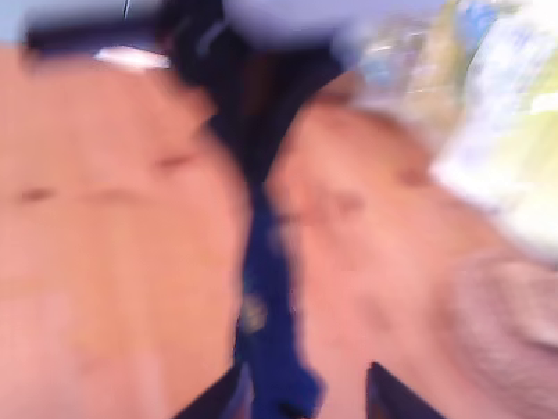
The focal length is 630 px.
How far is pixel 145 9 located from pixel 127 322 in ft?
0.795

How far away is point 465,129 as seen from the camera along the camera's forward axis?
74.4 centimetres

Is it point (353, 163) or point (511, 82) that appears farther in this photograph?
point (353, 163)

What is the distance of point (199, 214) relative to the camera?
0.553 meters

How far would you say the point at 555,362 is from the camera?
1.597 feet

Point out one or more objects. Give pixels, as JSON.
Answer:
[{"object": "hanging sock", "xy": [268, 318]}]

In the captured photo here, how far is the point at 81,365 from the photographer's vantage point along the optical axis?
0.387 metres

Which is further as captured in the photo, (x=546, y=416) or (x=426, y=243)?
(x=426, y=243)

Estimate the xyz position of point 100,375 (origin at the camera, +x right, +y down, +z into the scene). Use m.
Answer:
(-0.110, 0.102, 0.385)

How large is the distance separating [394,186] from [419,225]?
2.78 inches

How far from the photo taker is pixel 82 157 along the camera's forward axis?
56.7cm

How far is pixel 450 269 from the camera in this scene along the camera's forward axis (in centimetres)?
60.9

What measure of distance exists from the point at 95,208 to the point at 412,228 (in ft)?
1.049

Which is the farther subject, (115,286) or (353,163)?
(353,163)

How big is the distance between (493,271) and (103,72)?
460 millimetres

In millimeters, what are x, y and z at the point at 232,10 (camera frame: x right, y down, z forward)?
(-16, -69, 226)

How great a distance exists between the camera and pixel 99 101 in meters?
0.654

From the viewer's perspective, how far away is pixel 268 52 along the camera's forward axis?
24.5 centimetres
